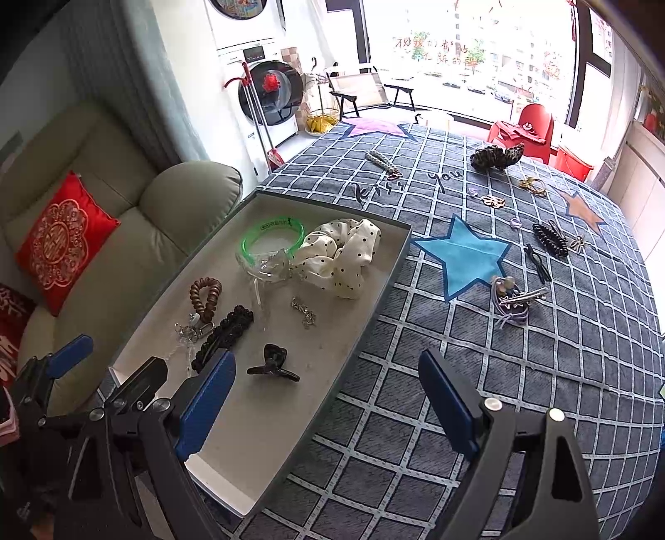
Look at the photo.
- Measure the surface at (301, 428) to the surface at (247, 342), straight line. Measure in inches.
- Close to 3.7 in.
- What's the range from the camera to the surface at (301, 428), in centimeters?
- Estimated at 17.6 cm.
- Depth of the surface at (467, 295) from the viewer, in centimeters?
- Maybe 22.4 cm.
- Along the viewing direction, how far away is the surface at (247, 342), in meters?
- Around 0.225 m.
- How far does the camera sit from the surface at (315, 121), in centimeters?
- Estimated at 178.9 cm.
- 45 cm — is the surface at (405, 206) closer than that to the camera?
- Yes
